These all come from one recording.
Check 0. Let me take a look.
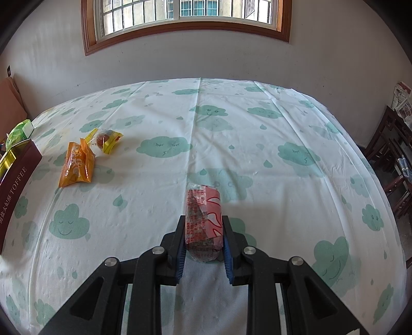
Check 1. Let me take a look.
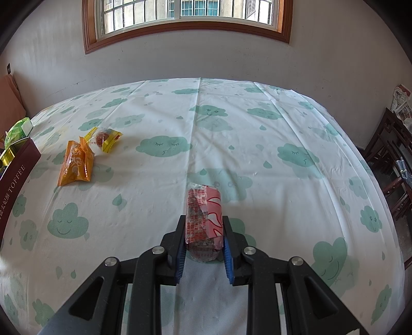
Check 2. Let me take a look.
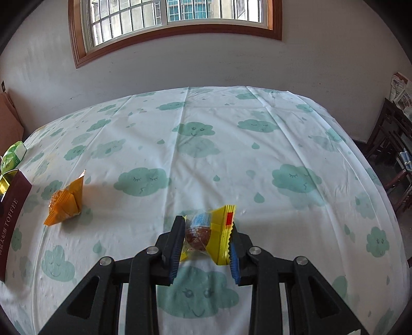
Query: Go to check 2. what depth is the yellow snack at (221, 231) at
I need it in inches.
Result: ~3.7 inches
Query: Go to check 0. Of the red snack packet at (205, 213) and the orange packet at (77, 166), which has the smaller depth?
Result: The red snack packet
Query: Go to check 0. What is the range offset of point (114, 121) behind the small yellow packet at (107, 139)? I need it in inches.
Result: ~2.7 inches
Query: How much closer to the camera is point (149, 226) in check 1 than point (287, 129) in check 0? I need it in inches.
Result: 4.2 inches
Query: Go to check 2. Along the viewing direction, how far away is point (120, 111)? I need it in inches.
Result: ~12.9 inches
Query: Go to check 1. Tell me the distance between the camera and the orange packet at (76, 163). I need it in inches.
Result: ~5.5 inches
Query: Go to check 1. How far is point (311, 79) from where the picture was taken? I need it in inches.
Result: ~32.1 inches
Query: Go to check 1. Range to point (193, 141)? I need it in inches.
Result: ~7.9 inches
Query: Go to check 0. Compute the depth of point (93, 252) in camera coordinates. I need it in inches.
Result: ~4.2 inches
